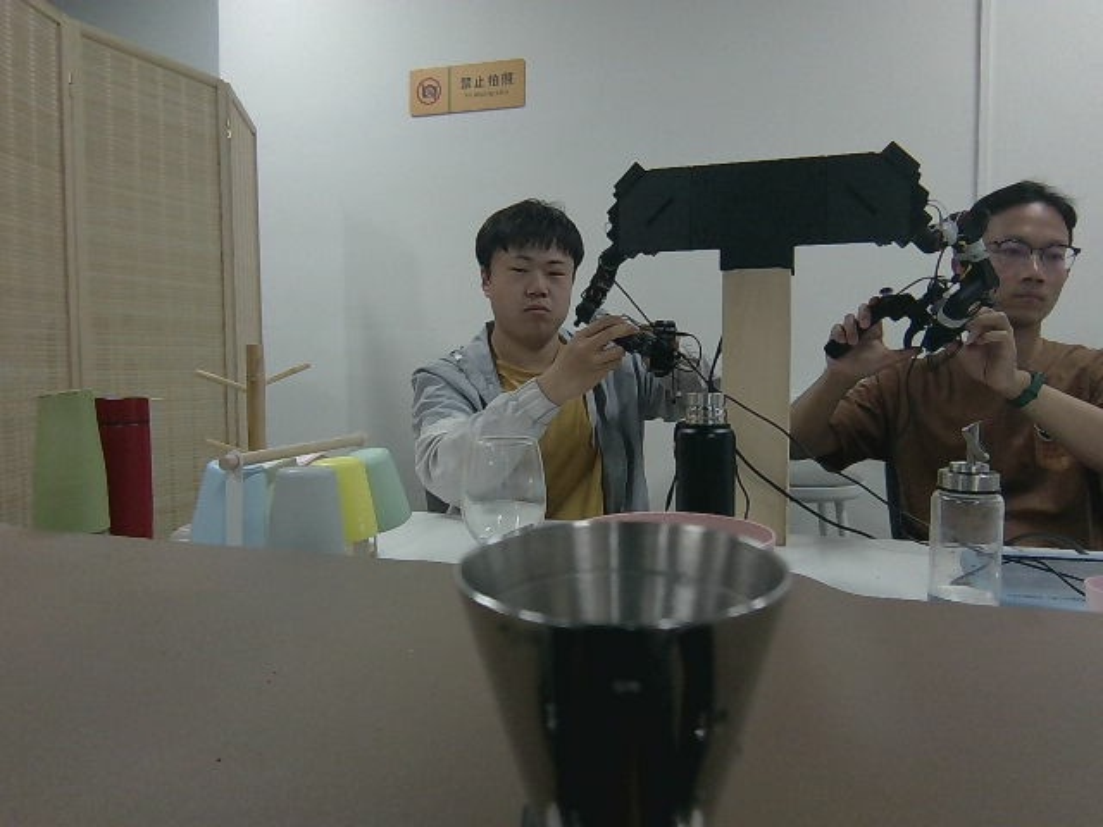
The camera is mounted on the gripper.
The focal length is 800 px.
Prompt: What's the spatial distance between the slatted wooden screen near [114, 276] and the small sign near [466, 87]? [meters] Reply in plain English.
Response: It comes to 1.37 metres.

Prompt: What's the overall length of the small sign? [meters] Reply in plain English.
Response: It's 0.40 metres long.

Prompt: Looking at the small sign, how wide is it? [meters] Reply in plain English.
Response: 0.15 metres

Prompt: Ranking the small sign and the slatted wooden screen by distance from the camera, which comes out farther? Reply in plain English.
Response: It would be the small sign.

